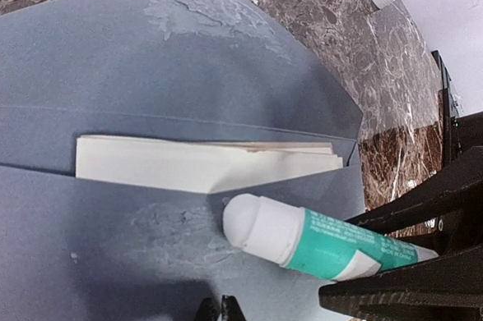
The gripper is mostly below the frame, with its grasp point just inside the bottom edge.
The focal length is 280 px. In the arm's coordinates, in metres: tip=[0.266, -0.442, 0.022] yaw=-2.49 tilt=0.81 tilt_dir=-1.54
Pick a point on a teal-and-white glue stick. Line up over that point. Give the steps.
Teal-and-white glue stick: pixel (312, 243)
Going straight down, the gripper lands at: (212, 304)
Gap right in the image ≈ 0.020 m
Gap up in the image ≈ 0.023 m
Image right, in the arm's axes = (cos(yaw), sin(yaw)) = (cos(-2.49), sin(-2.49)) = (-0.795, -0.606)
Image up, in the arm's axes = (-sin(yaw), cos(yaw)) = (0.606, -0.795)
Move = gap right × image right + gap up × image up = 0.020 × (-0.795, -0.606) + 0.023 × (0.606, -0.795) = (-0.002, -0.030) m
Goal = tip + move = (0.266, -0.442) + (-0.002, -0.030) = (0.264, -0.472) m
Distance to move = √((-0.002)² + (-0.030)²) = 0.030 m
Already lined up (within 0.02 m)? 0.030 ≥ 0.02, so no
